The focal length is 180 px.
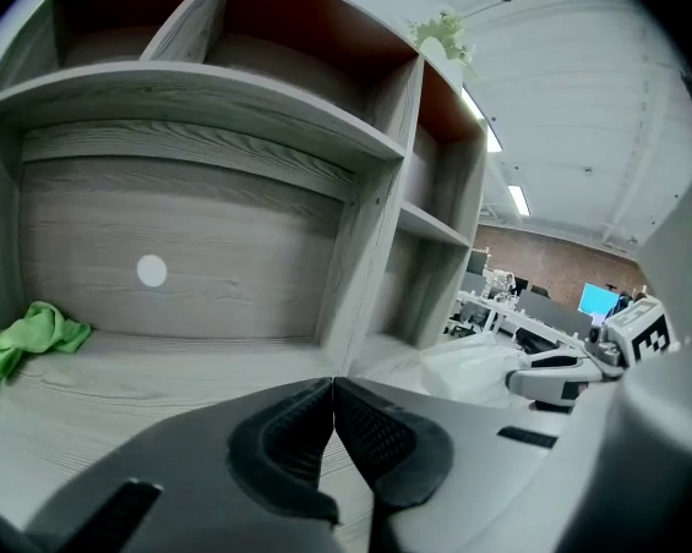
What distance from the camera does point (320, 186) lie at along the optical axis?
28.5 cm

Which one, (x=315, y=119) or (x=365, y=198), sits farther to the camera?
(x=365, y=198)

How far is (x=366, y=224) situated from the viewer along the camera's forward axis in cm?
26.6

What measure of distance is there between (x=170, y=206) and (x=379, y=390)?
1.057ft

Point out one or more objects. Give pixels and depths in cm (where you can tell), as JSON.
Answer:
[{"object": "pack", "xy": [468, 366], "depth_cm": 16.3}, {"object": "green cloth", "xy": [31, 333]}]

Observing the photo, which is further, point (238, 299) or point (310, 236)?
point (310, 236)

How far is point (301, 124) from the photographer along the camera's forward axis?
0.578ft

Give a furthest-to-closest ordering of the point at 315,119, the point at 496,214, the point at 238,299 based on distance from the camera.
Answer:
the point at 496,214, the point at 238,299, the point at 315,119

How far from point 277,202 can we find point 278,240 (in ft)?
0.20

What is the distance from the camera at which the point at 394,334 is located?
0.48 meters

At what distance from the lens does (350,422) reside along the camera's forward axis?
7.7 cm

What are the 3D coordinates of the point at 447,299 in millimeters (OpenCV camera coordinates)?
(234, 49, 398)

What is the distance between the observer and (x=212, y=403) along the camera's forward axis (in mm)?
152

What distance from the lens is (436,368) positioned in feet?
0.58

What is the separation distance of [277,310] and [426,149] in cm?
50.9

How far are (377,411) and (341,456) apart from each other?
15.5 cm

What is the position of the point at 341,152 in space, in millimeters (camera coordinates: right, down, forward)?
(-4, -175, 236)

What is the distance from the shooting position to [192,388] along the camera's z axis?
158mm
